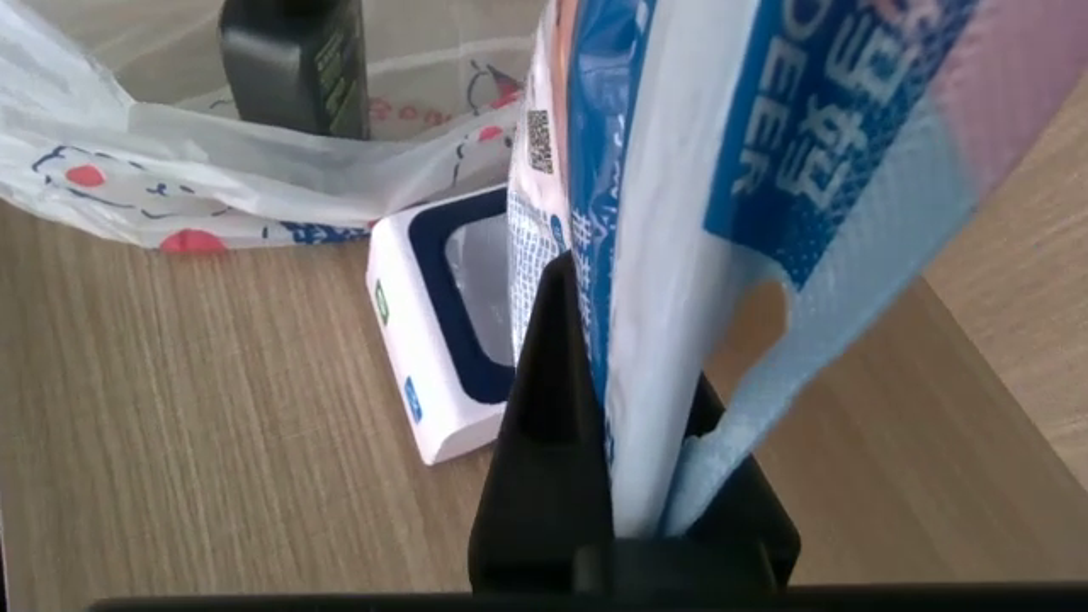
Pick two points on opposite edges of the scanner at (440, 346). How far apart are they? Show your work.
True span ≈ 10.1 cm
Opposite edges: (434, 202), (445, 460)
Span in pixels = sqrt((445 - 434)^2 + (460 - 202)^2) = 258 px
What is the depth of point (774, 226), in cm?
5.6
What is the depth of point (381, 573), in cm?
21.0
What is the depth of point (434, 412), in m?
0.201
